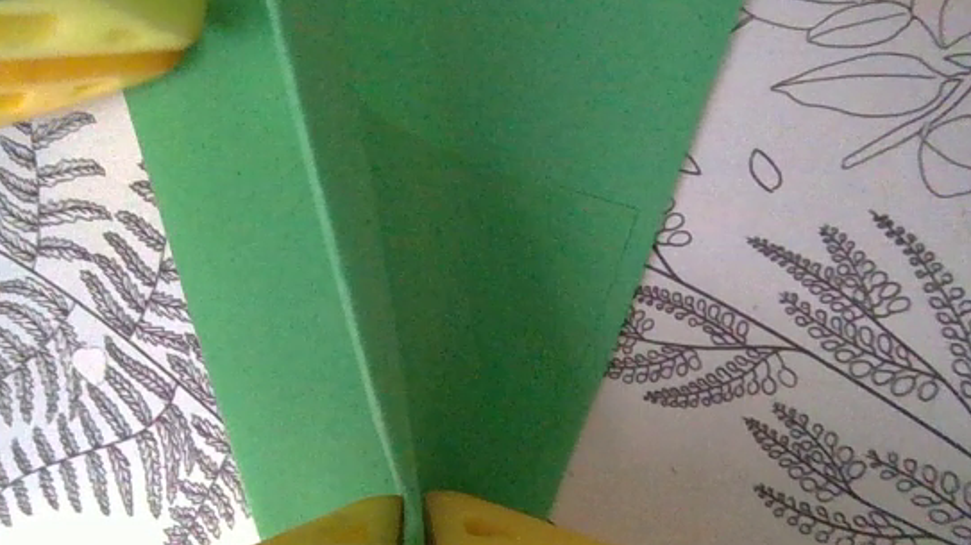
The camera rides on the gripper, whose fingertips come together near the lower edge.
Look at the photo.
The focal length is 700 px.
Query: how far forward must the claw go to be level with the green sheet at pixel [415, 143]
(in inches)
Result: 1 inch
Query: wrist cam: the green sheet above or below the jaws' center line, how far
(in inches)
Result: 2 inches up
